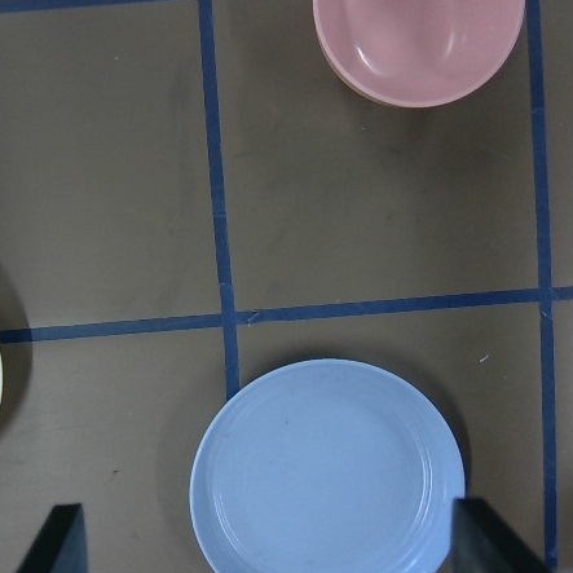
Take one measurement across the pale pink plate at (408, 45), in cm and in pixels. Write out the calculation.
Real span: about 12.4 cm
Edges: (322, 47), (512, 47)
Apparent span = 512 - 322 = 190 px
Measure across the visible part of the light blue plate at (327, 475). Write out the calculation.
Real span: about 20.5 cm
Edges: (190, 483), (463, 483)
Apparent span = 463 - 190 = 273 px
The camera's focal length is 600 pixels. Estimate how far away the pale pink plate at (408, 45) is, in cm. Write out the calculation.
Distance from the camera = focal length * real span / apparent span = 600 * 12.4 / 190 = 39.2 cm
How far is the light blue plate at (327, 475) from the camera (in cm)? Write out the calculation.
Distance from the camera = focal length * real span / apparent span = 600 * 20.5 / 273 = 45.1 cm
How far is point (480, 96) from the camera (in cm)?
44.2
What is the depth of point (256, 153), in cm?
44.3
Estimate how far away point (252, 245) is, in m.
0.448
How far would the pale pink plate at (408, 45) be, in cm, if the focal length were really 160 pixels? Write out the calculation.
Distance from the camera = focal length * real span / apparent span = 160 * 12.4 / 190 = 10.4 cm
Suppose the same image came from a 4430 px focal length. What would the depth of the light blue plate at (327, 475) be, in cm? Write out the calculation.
Distance from the camera = focal length * real span / apparent span = 4430 * 20.5 / 273 = 332.7 cm
